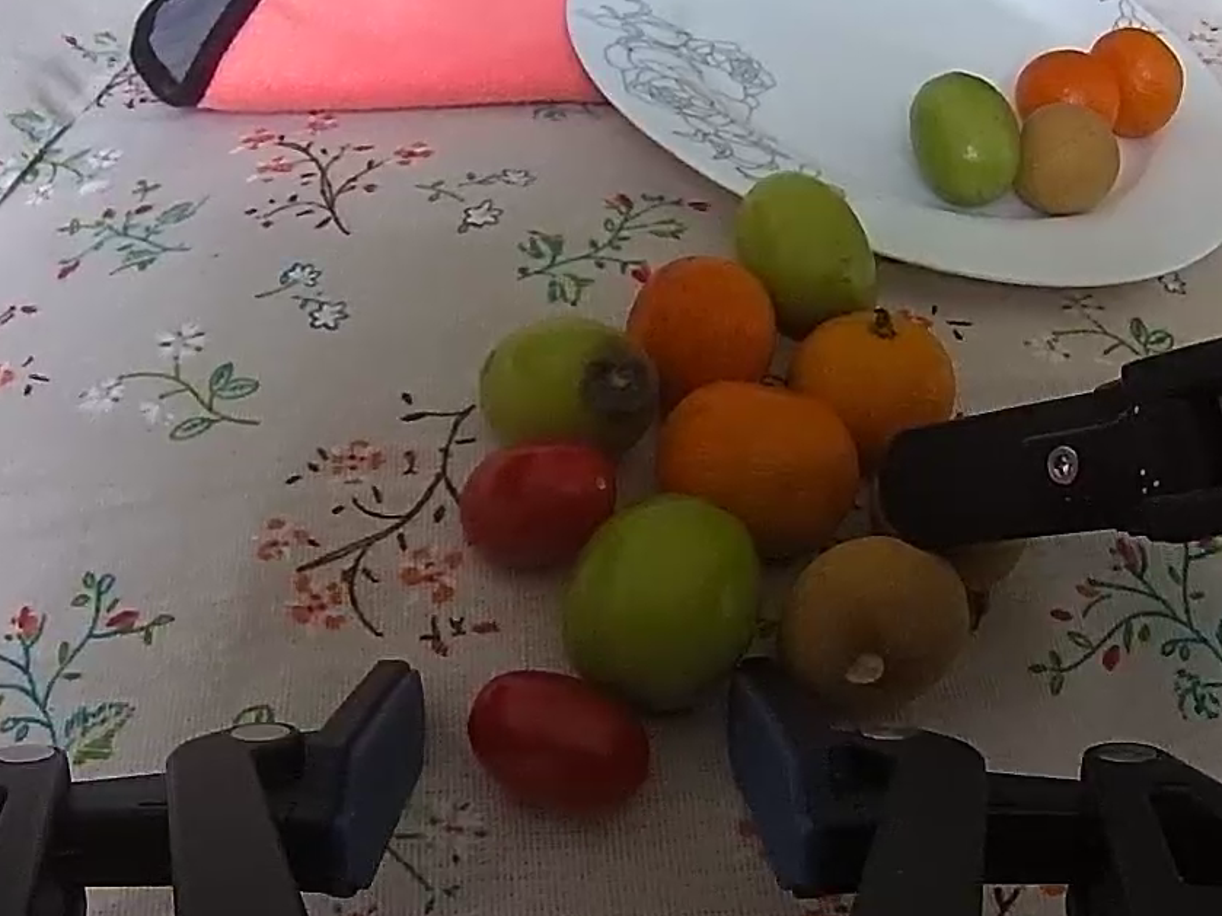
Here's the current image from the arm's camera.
Question: If the camera had to dodge the pink cloth at 410,2, which way should it dodge, right or left?
Answer: Right

Question: Is the part of the pink cloth at 410,2 lost if only the left half of the frame is kept?
Answer: No

